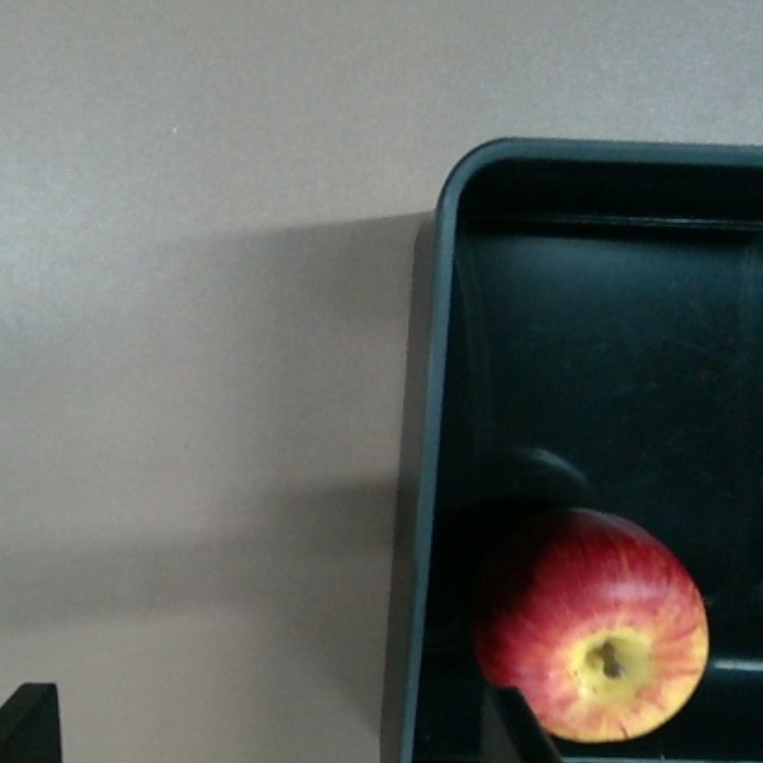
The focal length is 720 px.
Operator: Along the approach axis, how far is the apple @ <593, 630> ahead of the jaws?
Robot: 5.2 cm
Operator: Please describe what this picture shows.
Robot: The picture shows a red and yellow apple inside a dark tray resting on a plain greyish-beige surface, with dark gripper fingertips visible at the bottom edge.
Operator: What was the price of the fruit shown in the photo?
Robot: The price of the fruit cannot be determined from the photo.
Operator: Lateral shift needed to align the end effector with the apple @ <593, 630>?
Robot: Right by 9.3 cm
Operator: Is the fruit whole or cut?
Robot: It is whole.
